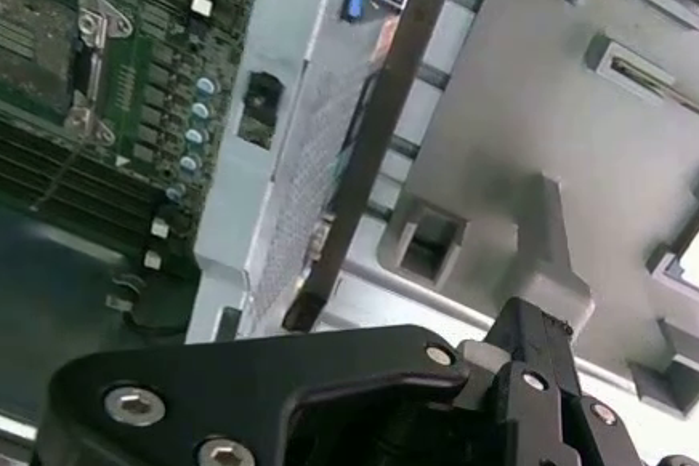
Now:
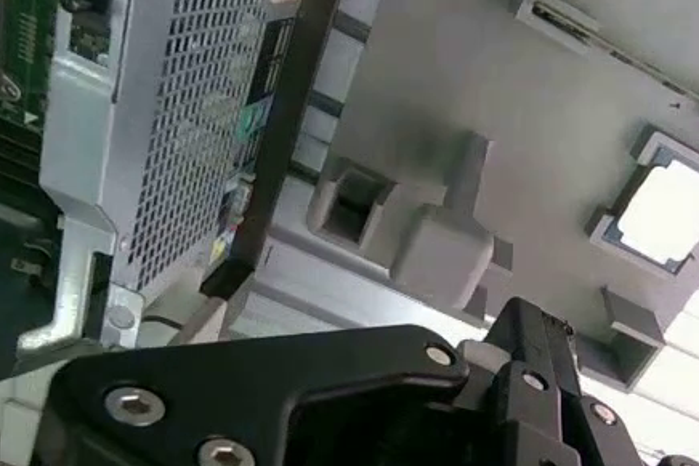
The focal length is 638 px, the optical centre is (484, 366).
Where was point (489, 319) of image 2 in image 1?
hidden
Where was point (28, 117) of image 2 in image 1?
[119, 161]
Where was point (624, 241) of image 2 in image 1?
[685, 276]
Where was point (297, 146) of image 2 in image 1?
[374, 187]
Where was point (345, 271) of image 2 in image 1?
[412, 302]
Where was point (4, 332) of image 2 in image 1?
hidden
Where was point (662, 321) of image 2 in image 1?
out of view
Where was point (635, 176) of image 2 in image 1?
[698, 217]
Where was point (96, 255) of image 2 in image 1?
[226, 309]
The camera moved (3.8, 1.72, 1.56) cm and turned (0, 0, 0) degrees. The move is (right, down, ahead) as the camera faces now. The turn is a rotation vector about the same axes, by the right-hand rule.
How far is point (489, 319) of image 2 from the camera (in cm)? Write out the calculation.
In image 1: hidden, so can't triangulate
Estimated depth: about 38.4 cm
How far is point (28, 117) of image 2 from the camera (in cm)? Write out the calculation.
In image 1: (119, 161)
Lens distortion: too large to triangulate
Estimated depth: about 31.8 cm
